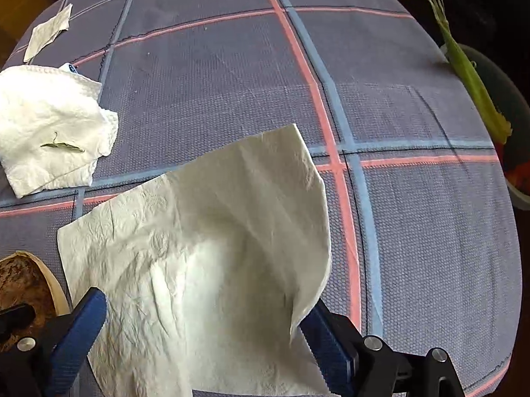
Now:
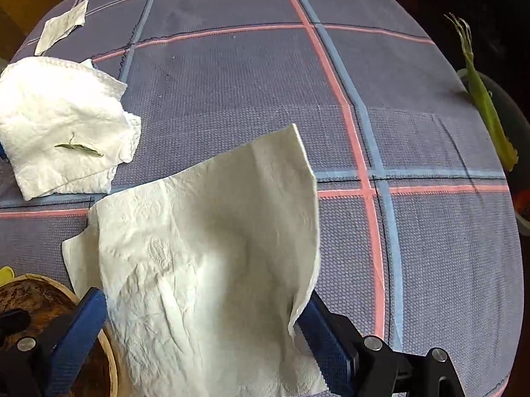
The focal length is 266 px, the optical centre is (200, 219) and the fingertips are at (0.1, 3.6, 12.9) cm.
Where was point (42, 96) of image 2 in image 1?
[26, 101]
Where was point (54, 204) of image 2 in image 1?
[44, 199]
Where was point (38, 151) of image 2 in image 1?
[26, 152]
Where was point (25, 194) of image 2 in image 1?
[17, 192]
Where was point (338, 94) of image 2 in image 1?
[307, 73]
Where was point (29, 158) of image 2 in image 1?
[18, 159]
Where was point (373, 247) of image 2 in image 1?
[345, 222]
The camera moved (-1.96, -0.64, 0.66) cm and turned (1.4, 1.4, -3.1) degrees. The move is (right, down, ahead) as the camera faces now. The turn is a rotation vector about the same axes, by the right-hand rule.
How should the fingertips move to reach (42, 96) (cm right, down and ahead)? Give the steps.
Same point in image 1: (26, 101)
Lens distortion: too large to triangulate
Depth by eye ≈ 13.1 cm
Right of the camera ≈ -9.8 cm
Down from the camera ≈ -7.7 cm
Offset = (right, down, depth) - fingertips = (-9.8, -7.7, 13.1) - (0.1, 3.6, 12.9) = (-9.9, -11.3, 0.2) cm
Would closing now pinch that exact spot? no
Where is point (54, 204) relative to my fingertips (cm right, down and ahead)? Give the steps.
Same point in image 1: (44, 199)
Lens distortion: too large to triangulate
Depth by eye ≈ 17.2 cm
Right of the camera ≈ -10.6 cm
Down from the camera ≈ -1.1 cm
Offset = (right, down, depth) - fingertips = (-10.6, -1.1, 17.2) - (0.1, 3.6, 12.9) = (-10.7, -4.7, 4.3) cm
Would closing now pinch that exact spot? no
